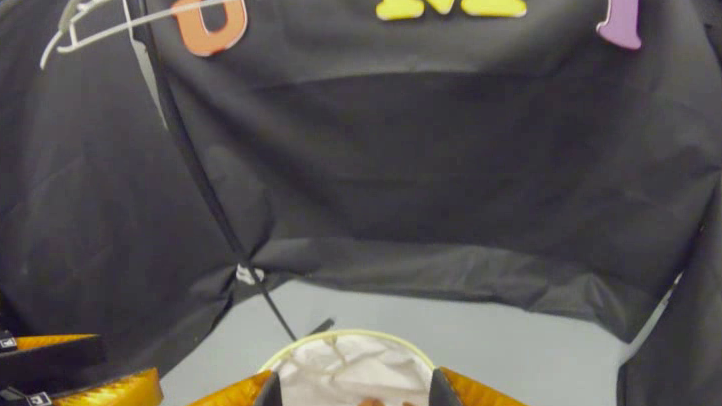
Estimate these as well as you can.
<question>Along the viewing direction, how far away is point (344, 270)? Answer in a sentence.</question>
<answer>From where the picture was taken, point (344, 270) is about 108.5 centimetres away.</answer>
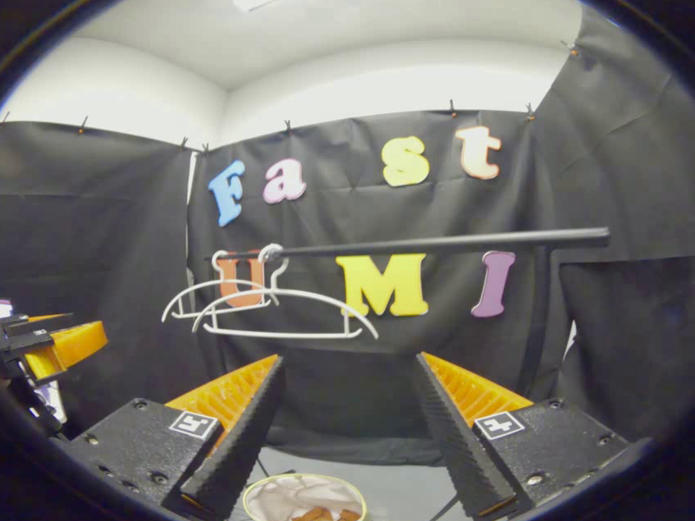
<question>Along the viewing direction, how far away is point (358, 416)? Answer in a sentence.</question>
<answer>From where the picture was taken, point (358, 416) is about 97.1 centimetres away.</answer>
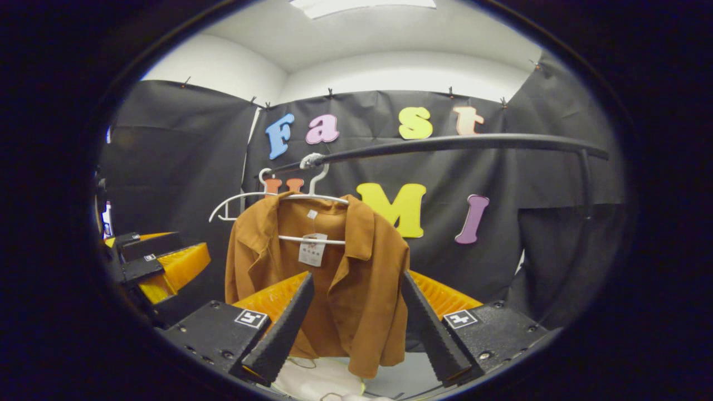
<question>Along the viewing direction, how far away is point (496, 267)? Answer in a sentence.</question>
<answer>From where the picture was taken, point (496, 267) is about 70.2 centimetres away.</answer>
